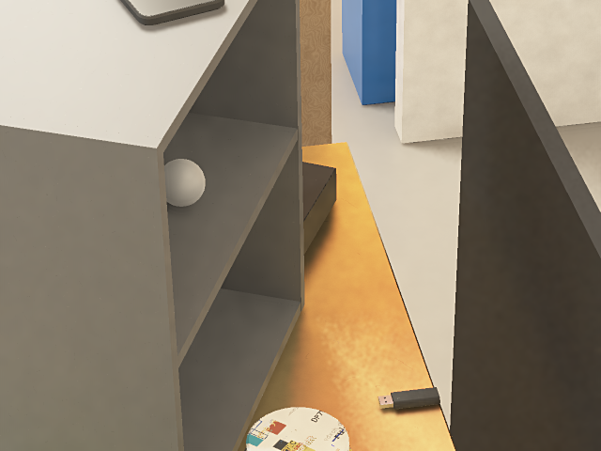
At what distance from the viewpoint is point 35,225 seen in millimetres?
1354

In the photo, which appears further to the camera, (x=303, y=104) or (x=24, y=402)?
(x=303, y=104)

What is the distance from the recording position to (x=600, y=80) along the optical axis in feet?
10.154

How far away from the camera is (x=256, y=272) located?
1.770 m

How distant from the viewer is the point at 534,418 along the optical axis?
6.155 feet

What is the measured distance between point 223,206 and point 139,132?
27.5 cm

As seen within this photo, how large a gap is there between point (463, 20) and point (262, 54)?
1398 mm

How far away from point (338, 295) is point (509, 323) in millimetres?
228

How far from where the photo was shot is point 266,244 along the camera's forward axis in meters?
1.747

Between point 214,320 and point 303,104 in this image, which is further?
point 303,104

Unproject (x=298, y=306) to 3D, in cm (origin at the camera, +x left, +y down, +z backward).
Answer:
(0.2, 7.7, -176.9)

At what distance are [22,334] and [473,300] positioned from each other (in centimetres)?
78.3

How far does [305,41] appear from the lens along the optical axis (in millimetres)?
2112

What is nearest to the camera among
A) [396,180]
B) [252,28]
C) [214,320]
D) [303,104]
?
[252,28]

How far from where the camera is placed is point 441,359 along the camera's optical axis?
265.6 cm

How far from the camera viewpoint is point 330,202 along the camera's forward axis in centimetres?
190.8

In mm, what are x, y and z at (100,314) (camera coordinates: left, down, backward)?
(148, 66, -1386)
